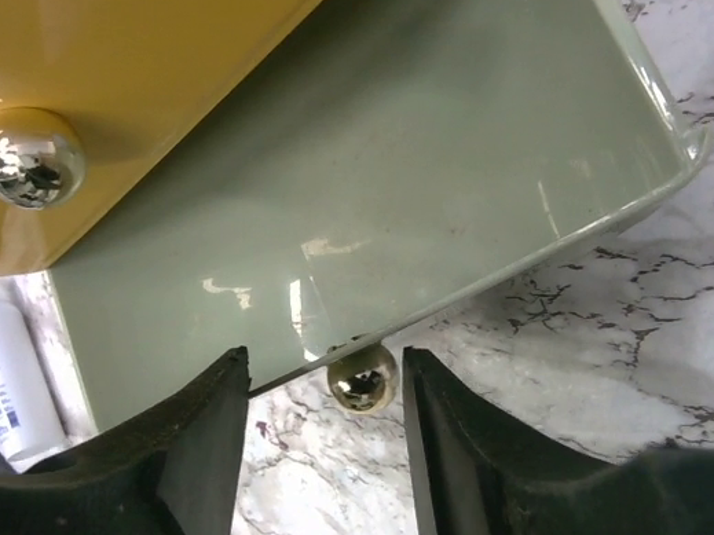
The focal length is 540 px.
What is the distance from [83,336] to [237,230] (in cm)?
7.4

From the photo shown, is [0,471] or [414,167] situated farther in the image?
[0,471]

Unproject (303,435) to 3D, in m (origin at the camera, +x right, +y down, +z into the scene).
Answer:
(-0.027, 0.085, 0.270)

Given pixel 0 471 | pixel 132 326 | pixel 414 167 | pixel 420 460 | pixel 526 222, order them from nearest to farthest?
pixel 420 460
pixel 526 222
pixel 414 167
pixel 132 326
pixel 0 471

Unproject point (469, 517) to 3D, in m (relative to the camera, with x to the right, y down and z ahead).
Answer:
(0.016, 0.035, 0.073)

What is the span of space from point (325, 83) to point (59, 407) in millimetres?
395

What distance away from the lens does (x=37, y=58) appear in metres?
0.106

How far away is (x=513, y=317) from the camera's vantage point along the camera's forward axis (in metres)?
0.198

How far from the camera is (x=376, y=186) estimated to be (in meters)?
0.177

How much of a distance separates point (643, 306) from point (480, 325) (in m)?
0.057

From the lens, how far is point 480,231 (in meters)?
0.157

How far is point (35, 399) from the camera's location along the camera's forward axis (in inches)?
16.83

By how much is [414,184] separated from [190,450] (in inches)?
4.31

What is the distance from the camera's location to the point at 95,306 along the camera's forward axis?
0.679 ft

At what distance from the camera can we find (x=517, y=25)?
0.152m

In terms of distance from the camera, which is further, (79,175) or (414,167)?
(414,167)

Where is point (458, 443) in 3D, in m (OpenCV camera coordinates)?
(0.016, 0.027, 0.083)

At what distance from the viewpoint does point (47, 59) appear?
0.107 metres

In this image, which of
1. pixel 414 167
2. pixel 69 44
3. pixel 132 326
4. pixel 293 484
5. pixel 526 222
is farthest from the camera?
pixel 293 484

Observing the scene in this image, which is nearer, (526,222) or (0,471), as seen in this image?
(526,222)

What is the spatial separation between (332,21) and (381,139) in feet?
0.142

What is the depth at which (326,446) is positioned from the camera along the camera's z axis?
260mm

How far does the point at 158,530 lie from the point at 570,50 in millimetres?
146
